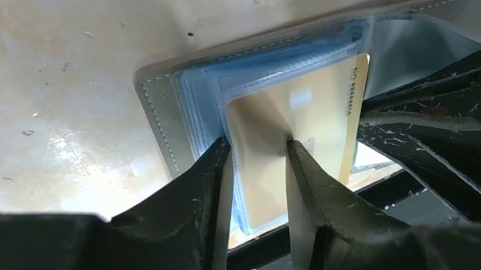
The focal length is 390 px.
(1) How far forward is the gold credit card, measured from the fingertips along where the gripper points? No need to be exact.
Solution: about 9 mm
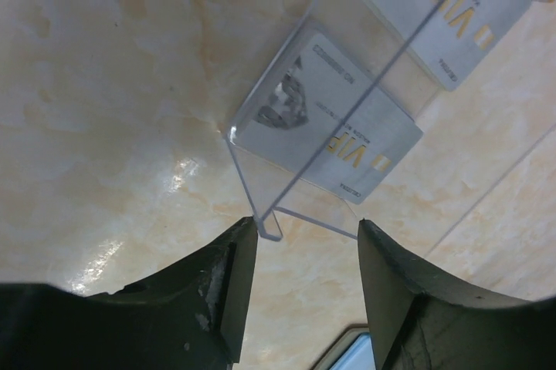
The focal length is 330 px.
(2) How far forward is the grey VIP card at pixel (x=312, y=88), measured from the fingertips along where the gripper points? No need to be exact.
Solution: about 42 mm
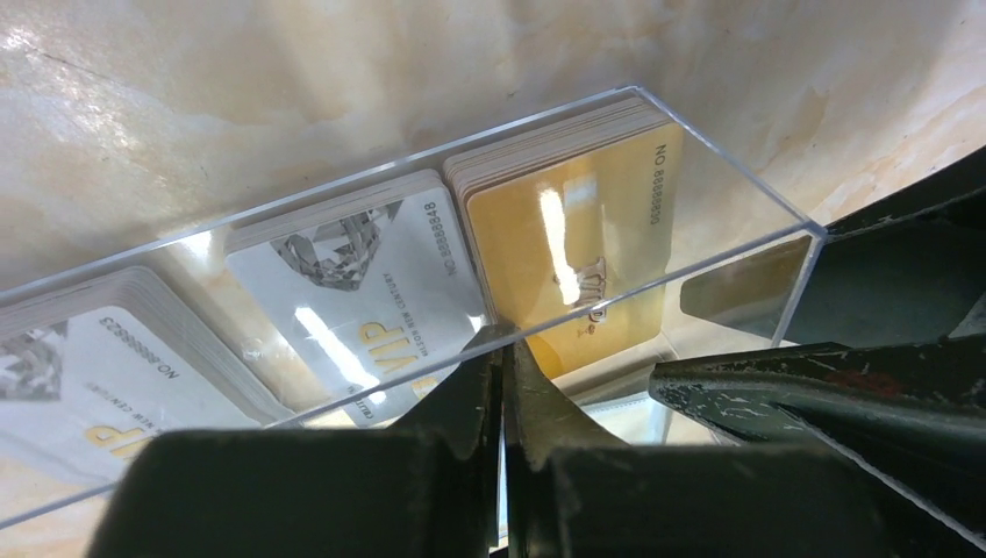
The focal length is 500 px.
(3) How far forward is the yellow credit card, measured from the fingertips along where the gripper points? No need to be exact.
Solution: about 9 mm
